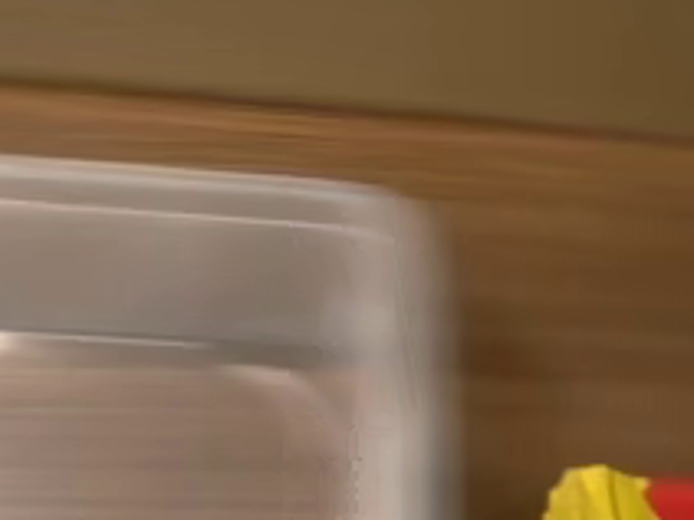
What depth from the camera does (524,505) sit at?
341 mm

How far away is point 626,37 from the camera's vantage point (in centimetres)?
36.1

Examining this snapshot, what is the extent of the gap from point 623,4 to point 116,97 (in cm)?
18.1

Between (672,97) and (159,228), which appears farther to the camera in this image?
(672,97)

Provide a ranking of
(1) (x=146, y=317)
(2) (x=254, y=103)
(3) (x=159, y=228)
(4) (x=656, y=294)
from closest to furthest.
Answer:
(3) (x=159, y=228) → (1) (x=146, y=317) → (4) (x=656, y=294) → (2) (x=254, y=103)

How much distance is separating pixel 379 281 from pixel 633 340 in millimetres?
135

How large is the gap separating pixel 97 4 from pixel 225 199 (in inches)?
5.29

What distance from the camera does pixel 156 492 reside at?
33.9cm

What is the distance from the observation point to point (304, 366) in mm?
355

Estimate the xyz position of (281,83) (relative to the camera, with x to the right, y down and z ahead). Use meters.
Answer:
(-0.023, -0.062, 0.393)

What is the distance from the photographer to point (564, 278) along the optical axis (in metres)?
0.374

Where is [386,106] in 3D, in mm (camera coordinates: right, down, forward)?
(15, -55, 396)

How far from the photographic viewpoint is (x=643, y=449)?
349 millimetres

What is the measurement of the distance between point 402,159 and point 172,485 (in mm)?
142

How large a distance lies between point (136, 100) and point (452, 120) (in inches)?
4.53

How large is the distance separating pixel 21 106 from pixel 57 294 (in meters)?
0.097

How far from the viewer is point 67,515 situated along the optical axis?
0.335m

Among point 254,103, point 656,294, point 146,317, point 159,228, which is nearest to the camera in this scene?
point 159,228

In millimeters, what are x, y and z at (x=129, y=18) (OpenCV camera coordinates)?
(-74, -82, 381)

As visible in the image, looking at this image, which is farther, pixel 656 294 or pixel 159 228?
pixel 656 294

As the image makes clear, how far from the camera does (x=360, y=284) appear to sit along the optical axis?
0.295 meters

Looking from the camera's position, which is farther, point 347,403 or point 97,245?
point 347,403

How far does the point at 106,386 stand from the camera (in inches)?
13.87
